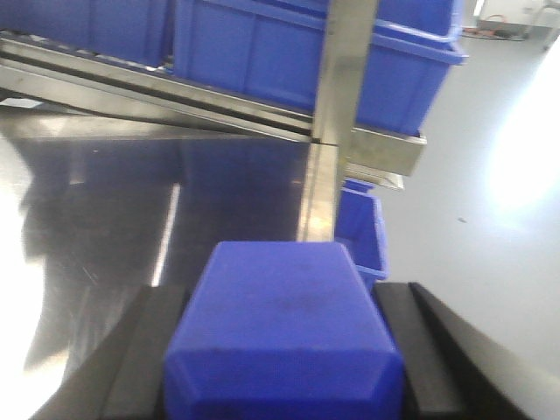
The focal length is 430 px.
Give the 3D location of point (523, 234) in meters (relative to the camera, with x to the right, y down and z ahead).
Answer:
(1.020, 0.168, 1.844)

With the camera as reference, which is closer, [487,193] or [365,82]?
[365,82]

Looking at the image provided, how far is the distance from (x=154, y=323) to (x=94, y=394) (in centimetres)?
2.1

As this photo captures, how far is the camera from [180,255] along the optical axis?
17.95 inches

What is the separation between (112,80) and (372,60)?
16.58 inches

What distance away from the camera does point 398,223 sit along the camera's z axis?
184.8cm

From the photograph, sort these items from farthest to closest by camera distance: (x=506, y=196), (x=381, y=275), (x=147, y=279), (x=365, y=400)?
(x=506, y=196)
(x=381, y=275)
(x=147, y=279)
(x=365, y=400)

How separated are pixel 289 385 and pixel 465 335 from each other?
0.124 feet

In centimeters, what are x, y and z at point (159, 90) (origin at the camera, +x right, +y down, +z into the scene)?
(-19.9, -17.3, 72.1)

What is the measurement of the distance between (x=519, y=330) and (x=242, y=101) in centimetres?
123.7

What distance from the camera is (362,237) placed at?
1.34 m

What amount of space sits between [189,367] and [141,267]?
0.39 metres

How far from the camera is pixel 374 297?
104 millimetres

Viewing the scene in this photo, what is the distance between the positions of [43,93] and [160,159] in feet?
0.83

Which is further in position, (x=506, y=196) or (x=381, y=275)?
(x=506, y=196)

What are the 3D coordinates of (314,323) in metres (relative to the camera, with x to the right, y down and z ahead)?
(0.006, 0.024, 0.080)

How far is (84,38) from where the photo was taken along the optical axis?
2.499 ft

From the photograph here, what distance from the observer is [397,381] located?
0.243ft

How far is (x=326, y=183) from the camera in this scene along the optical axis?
592mm

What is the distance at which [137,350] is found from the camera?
0.09 metres

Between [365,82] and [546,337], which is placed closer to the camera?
[365,82]

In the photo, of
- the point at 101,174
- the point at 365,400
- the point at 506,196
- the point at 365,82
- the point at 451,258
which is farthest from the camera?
the point at 506,196

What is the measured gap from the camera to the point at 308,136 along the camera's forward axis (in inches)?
27.88
